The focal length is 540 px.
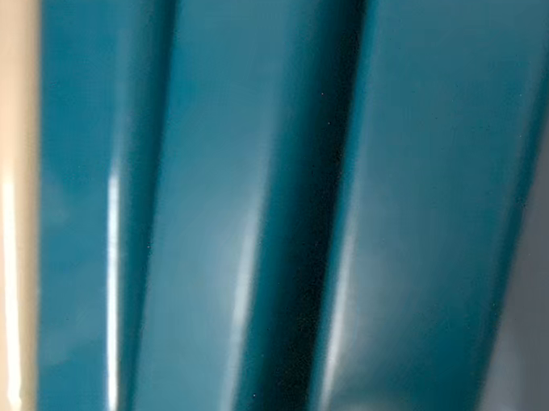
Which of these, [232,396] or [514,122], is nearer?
[514,122]

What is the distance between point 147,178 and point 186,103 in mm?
17

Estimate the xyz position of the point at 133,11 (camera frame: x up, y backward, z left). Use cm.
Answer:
(3.0, -9.8, 2.3)

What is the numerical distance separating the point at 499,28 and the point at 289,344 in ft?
0.197

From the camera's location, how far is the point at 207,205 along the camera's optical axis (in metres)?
0.094

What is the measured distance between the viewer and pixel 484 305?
7.1 cm

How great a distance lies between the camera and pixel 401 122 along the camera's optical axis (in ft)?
0.246

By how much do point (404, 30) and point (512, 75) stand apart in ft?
0.053

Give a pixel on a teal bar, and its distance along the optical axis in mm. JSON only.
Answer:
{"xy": [417, 248], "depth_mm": 75}

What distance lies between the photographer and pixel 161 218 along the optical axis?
10.1 cm

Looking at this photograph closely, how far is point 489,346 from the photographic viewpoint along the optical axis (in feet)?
0.239

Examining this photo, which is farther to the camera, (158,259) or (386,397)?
(158,259)

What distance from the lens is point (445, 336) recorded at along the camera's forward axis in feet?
0.243

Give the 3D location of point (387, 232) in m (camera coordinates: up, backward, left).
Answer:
(-0.004, -0.077, -0.017)

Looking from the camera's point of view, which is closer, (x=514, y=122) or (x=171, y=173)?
(x=514, y=122)

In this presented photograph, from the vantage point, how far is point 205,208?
0.094m

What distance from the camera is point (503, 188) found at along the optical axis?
0.068m
